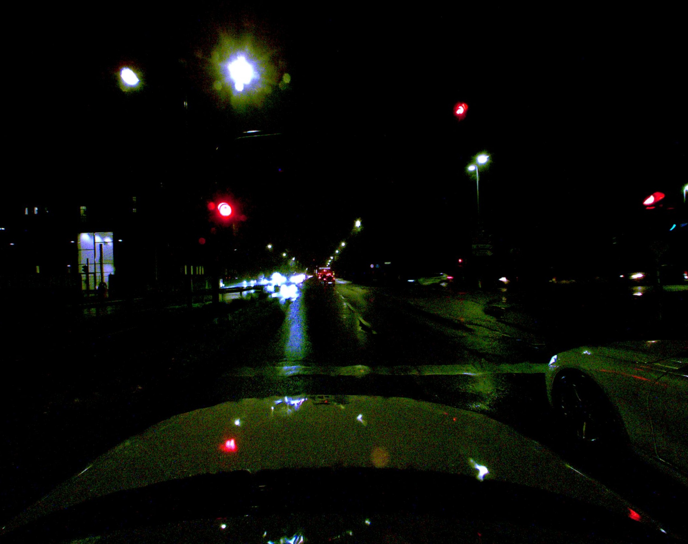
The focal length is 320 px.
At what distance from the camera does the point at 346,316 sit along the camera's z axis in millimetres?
11750

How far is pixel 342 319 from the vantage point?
36.8ft

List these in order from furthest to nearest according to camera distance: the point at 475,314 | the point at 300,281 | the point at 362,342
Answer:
the point at 300,281 → the point at 475,314 → the point at 362,342

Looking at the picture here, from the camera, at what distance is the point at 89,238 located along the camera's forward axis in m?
26.4

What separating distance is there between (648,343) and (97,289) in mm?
41688

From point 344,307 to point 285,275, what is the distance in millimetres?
35869

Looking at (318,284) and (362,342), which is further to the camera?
(318,284)

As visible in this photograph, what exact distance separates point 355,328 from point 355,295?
13090 mm

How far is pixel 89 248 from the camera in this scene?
26.5 metres

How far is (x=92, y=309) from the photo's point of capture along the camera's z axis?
10.3 meters

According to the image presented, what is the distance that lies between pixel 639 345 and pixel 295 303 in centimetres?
1515

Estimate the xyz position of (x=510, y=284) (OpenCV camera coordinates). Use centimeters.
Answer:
(1436, 106, 2881)

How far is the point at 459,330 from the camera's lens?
346 inches

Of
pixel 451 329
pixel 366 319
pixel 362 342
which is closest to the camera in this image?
pixel 362 342

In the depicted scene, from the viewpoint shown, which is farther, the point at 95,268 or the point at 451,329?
the point at 95,268

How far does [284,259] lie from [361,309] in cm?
2915

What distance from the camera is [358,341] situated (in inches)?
292

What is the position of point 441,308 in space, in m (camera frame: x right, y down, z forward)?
(4.15, 1.55, 13.95)

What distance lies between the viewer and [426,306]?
14.7 m

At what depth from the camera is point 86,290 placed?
2540cm

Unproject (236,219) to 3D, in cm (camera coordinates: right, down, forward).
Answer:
(-300, -145, 869)

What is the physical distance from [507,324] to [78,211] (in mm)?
51391
